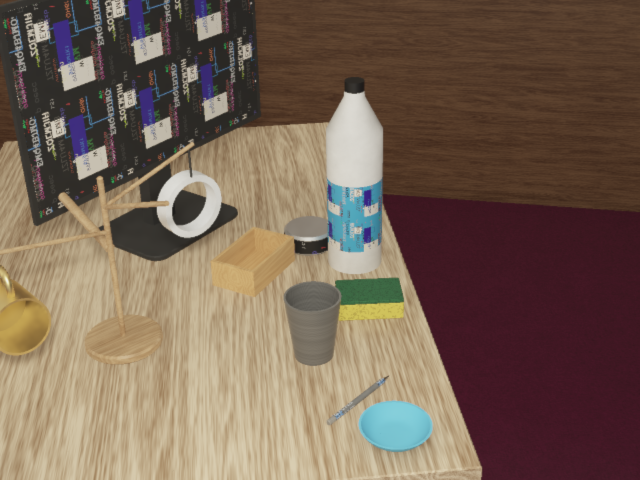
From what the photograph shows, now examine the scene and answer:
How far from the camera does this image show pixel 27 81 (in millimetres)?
1309

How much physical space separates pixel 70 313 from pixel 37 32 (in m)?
0.418

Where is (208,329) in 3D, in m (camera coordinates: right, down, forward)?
(-0.164, 0.132, 1.356)

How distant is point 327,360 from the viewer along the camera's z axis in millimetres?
1277

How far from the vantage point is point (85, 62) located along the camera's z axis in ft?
4.545

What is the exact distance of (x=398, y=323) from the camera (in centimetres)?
136.0

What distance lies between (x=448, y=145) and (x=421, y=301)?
827 mm

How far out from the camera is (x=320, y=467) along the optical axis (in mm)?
1098

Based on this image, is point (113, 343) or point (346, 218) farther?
point (346, 218)

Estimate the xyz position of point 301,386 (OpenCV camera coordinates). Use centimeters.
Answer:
(-2.5, 19.6, 123.4)

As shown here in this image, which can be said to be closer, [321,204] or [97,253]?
[97,253]

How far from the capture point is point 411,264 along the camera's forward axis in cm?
332.5

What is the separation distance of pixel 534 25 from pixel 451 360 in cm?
134.0

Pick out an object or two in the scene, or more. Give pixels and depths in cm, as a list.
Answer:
- bowl (395, 426): 115.4 cm
- can (308, 235): 152.8 cm

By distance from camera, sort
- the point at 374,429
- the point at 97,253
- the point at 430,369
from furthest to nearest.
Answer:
the point at 97,253, the point at 430,369, the point at 374,429

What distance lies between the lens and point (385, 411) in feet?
3.827

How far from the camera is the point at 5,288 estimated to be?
1.148 metres

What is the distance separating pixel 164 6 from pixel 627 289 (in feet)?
7.161
